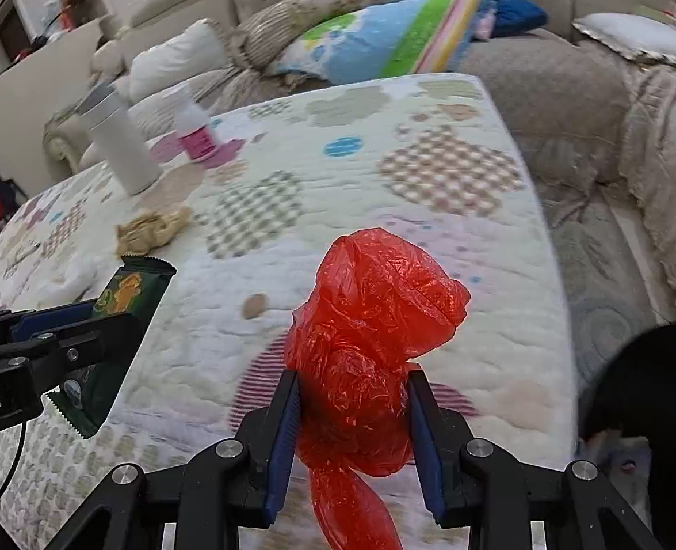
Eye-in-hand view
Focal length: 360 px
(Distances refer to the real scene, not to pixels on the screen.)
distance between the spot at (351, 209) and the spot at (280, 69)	858 millimeters.
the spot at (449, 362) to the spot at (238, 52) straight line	1055 millimeters.
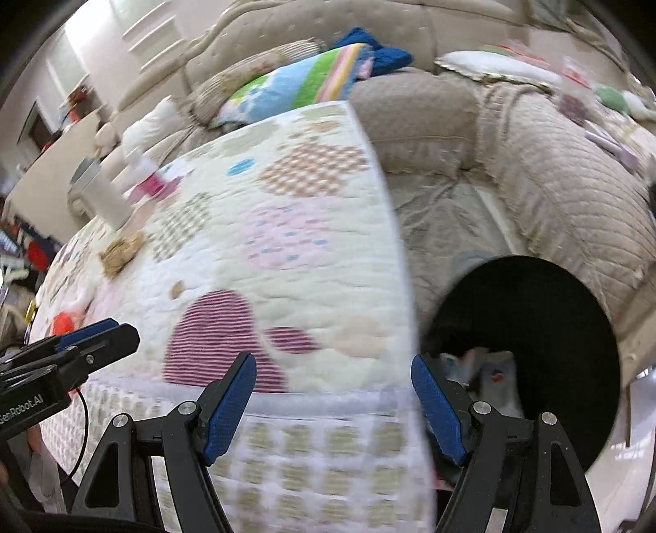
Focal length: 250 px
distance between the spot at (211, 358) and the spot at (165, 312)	86 millimeters.
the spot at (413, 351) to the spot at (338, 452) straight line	76 millimeters.
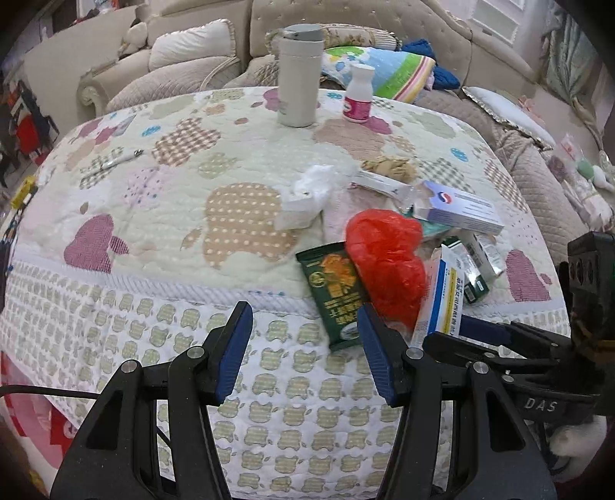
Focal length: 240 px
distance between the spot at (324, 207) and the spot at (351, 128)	196 millimeters.
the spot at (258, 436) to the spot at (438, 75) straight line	1514 millimeters.
